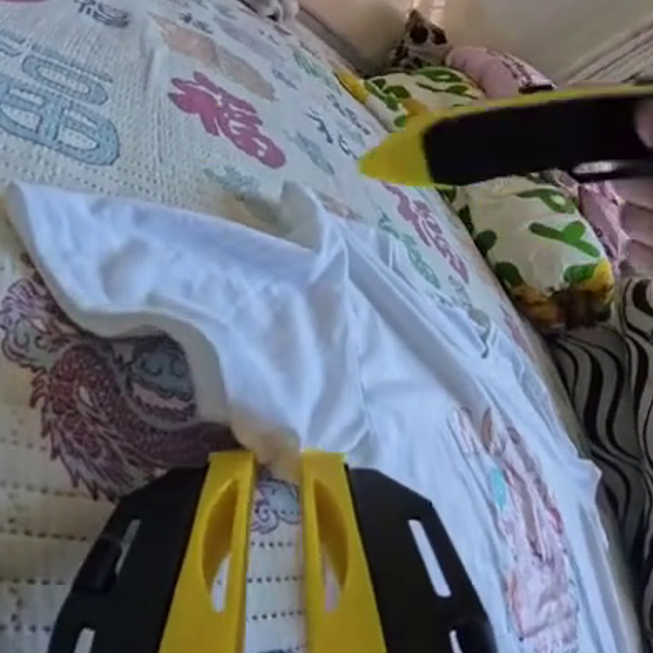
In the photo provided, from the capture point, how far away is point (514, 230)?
39.35 inches

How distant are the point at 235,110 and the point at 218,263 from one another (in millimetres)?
240

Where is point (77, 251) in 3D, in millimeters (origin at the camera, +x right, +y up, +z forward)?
(-95, 33, 166)

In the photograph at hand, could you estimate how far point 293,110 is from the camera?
539 millimetres

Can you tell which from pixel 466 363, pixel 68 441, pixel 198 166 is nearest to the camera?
pixel 68 441

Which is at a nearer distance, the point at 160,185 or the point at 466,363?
the point at 160,185

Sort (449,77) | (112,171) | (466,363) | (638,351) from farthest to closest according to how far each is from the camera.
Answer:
1. (449,77)
2. (638,351)
3. (466,363)
4. (112,171)

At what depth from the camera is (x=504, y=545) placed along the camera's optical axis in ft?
0.95

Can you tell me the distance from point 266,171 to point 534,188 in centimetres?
90.8

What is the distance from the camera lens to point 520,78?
47.60 inches

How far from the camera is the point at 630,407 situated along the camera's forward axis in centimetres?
91.8

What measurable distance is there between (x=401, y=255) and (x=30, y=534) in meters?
0.37

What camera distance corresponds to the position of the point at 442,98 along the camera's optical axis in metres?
1.23

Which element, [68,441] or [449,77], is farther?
[449,77]

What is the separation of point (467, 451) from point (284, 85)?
0.53m

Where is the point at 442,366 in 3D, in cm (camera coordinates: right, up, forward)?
(9.2, -2.9, 36.5)

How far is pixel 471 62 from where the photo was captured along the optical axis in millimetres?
1358

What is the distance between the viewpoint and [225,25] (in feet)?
2.16

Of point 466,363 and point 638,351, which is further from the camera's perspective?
point 638,351

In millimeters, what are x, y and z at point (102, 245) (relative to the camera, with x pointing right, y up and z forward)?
(-91, 37, 180)

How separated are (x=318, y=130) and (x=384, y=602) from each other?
1.848 ft

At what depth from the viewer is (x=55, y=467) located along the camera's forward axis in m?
0.11

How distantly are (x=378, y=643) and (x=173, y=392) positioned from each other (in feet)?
0.40
